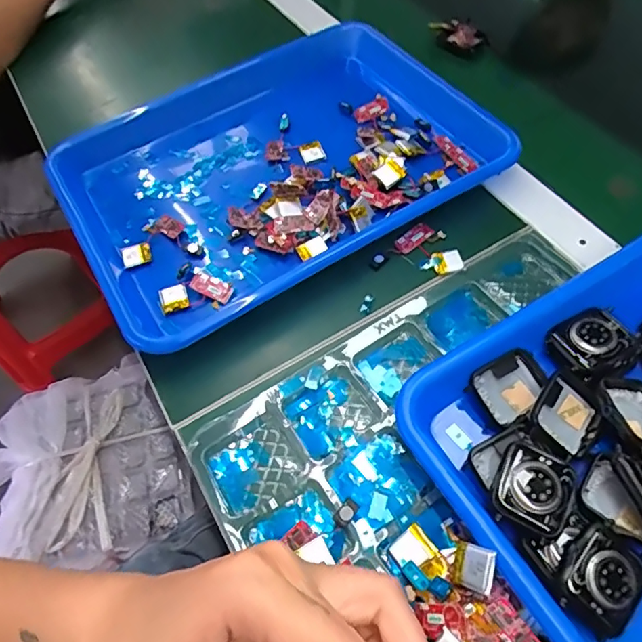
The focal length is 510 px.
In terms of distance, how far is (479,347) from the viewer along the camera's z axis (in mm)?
289

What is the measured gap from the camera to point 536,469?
25.3cm

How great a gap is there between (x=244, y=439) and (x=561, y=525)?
0.176 meters

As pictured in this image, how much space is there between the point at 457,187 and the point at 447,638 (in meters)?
0.282

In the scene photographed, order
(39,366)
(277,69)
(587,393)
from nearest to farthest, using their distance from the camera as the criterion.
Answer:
(587,393) → (277,69) → (39,366)

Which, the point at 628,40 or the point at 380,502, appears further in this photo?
the point at 628,40

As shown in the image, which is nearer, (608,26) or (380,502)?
(380,502)

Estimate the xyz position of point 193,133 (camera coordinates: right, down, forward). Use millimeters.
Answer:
(-120, -177, 481)

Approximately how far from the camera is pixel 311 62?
492mm

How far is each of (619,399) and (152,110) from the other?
439mm

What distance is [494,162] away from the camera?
1.263ft

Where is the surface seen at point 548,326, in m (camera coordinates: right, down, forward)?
(0.134, 0.003, 0.301)

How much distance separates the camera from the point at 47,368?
4.186 feet

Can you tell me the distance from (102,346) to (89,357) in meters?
0.043

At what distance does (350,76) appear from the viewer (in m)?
0.502

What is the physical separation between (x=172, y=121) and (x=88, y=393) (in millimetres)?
662

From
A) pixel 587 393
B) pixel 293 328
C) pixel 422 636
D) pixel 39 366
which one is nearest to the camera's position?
pixel 422 636

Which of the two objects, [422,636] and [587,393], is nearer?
[422,636]

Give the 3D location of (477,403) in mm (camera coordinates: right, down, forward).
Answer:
(88, 46, 288)

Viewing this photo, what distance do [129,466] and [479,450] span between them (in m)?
0.730

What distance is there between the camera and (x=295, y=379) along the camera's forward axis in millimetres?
315

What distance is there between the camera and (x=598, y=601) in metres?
0.228

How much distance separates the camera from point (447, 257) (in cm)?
36.4
